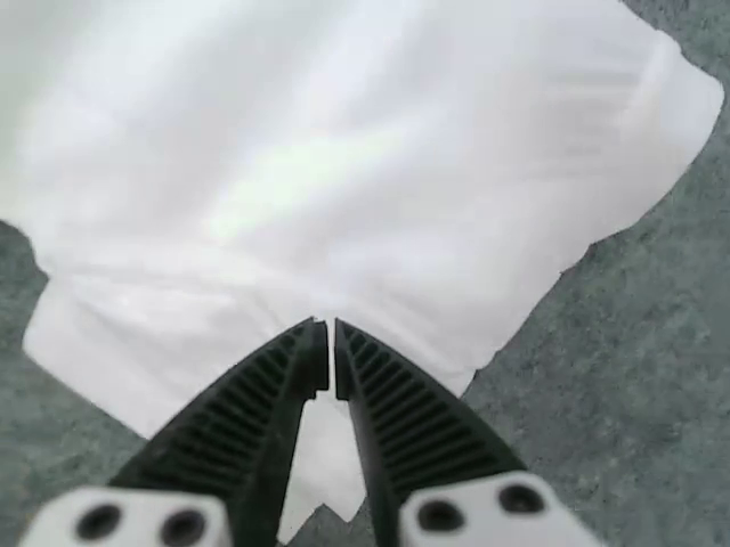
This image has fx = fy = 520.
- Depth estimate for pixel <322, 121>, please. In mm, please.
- About 157 mm
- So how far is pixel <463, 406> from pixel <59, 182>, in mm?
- About 122 mm
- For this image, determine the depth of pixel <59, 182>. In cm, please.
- About 14.4 cm
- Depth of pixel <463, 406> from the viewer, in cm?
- About 9.7 cm
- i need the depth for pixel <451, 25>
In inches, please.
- About 6.3 in
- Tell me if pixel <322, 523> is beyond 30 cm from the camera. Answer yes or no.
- No
